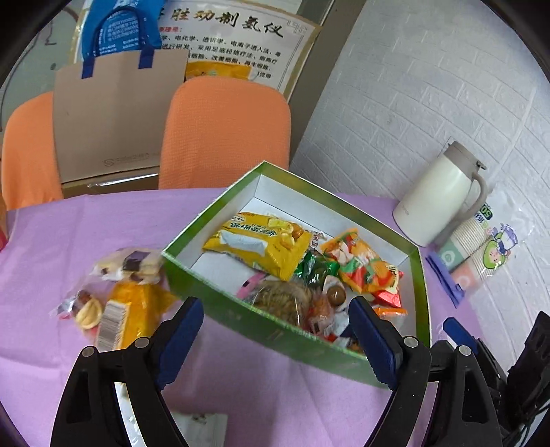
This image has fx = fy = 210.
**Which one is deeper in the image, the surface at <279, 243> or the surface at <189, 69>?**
The surface at <189, 69> is further.

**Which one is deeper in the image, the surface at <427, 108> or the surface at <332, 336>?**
The surface at <427, 108> is further.

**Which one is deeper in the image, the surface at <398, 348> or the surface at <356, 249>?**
The surface at <356, 249> is further.

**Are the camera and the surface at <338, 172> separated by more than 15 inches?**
Yes

